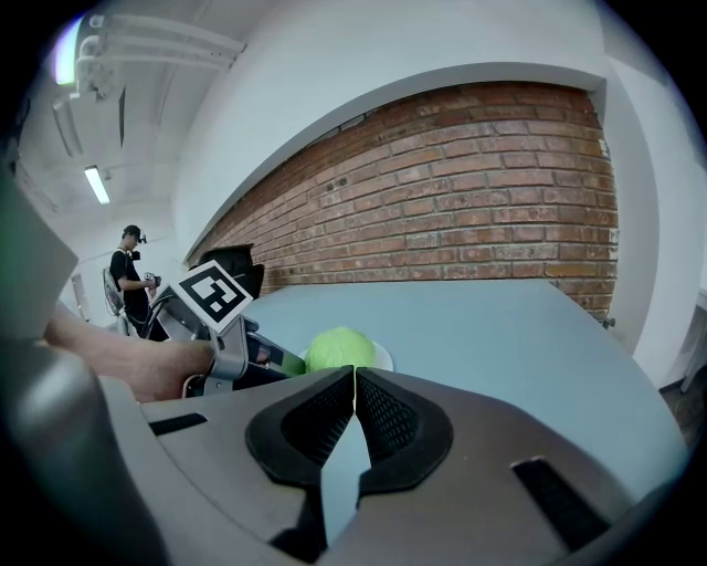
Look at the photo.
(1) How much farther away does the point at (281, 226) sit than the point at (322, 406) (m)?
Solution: about 0.797 meters
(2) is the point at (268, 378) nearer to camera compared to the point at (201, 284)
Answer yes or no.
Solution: no
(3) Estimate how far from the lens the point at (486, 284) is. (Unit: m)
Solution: about 0.430 meters
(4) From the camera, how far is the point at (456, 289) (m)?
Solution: about 0.451 meters
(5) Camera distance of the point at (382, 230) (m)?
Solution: about 0.604 meters
